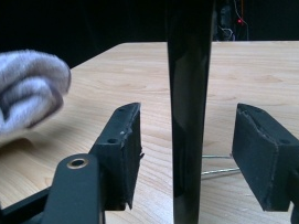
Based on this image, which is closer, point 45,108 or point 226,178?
point 226,178

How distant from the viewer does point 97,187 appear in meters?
0.062

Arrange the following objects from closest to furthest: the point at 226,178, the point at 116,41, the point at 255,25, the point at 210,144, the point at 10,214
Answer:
the point at 10,214 < the point at 226,178 < the point at 210,144 < the point at 116,41 < the point at 255,25

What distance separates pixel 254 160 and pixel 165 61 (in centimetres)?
45.3

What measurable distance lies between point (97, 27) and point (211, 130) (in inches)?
52.29

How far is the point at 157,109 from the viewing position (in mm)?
352

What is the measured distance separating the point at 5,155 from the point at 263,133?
1.204ft

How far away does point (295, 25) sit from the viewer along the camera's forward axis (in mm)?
1394

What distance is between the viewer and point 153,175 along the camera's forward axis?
243mm

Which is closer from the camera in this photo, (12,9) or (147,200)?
(147,200)

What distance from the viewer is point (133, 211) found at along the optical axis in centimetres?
21.3

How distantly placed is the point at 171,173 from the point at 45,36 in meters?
1.207

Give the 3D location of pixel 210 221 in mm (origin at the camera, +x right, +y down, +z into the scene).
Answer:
(48, 87, 185)

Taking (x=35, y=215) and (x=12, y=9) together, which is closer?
(x=35, y=215)

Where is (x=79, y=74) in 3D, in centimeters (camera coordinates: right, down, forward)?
(-16.5, -8.8, 57.9)

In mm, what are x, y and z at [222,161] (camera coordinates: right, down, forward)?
(73, 50, 235)

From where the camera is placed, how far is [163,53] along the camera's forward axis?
56.5cm

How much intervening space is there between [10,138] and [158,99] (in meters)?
0.240

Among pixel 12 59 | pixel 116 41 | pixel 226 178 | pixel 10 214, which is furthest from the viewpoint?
pixel 116 41

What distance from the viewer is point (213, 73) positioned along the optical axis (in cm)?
41.2

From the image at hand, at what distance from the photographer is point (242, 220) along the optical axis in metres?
0.179

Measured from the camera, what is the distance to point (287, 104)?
0.286 metres

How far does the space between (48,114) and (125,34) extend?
4.126 feet
